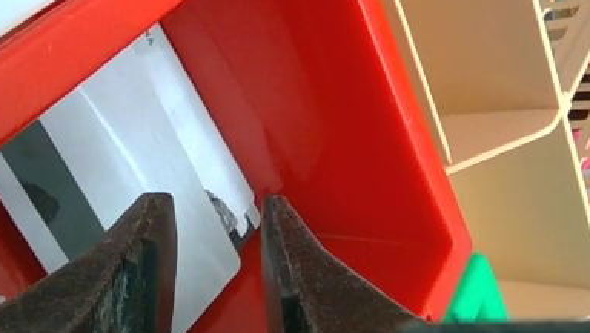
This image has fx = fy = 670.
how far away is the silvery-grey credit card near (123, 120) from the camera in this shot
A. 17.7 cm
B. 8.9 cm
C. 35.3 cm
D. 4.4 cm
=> A
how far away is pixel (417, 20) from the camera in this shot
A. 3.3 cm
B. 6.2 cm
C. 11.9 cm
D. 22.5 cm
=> D
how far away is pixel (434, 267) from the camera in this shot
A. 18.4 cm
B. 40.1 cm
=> A
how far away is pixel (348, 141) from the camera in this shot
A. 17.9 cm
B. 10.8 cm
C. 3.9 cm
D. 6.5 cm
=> A
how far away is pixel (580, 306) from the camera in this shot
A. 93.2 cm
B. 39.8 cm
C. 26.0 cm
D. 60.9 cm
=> C
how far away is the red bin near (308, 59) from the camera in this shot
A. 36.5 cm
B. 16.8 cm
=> B
